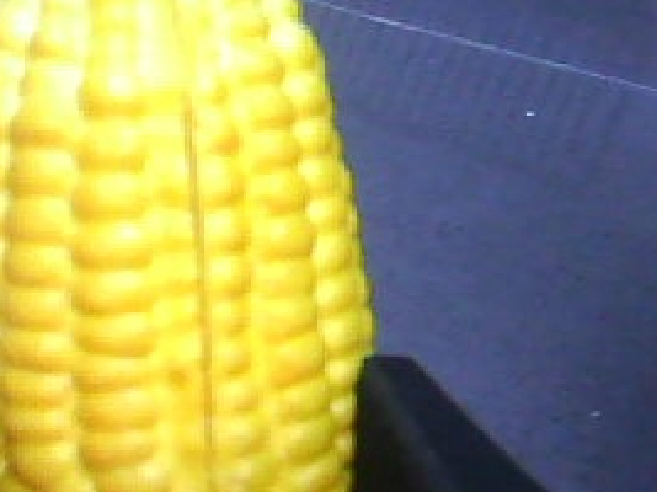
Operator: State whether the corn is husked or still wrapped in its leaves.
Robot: The visible part of the corn is husked, with its kernels exposed.
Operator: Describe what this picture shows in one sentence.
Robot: A close-up of a bright yellow ear of corn, which looks like a toy, with a dark gripper part beside it and a bluish-purple surface behind.
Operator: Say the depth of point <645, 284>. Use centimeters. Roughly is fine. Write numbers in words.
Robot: eighty-two centimetres
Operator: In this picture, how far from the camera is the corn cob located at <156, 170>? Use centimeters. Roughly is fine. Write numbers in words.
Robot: ten centimetres
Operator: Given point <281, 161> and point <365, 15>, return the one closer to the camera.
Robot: point <281, 161>
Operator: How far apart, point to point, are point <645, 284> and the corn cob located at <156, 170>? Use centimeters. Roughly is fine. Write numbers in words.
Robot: seventy-five centimetres
